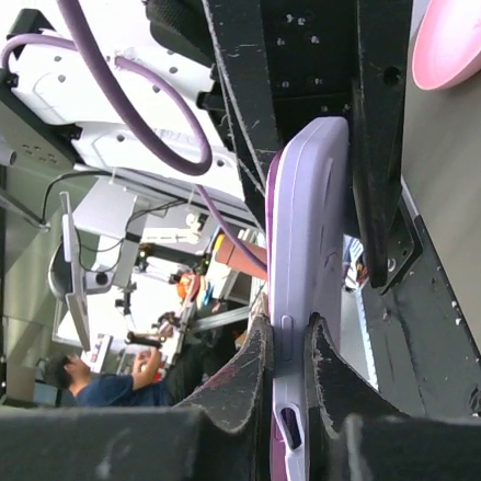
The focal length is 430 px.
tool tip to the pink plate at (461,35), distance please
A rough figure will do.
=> 43 centimeters
